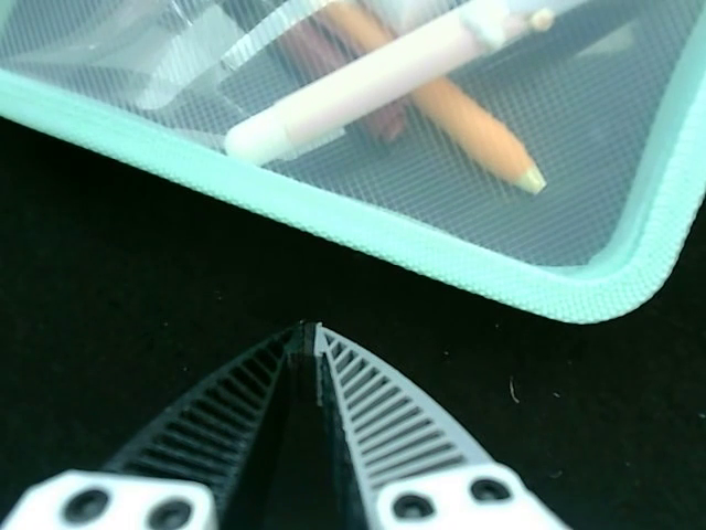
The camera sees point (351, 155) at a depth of 15.1 centimeters.
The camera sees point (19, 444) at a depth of 16.0 centimeters.
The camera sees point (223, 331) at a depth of 15.5 centimeters.
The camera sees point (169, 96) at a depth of 16.3 centimeters.
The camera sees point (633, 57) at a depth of 14.1 centimeters.
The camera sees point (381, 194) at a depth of 14.8 centimeters.
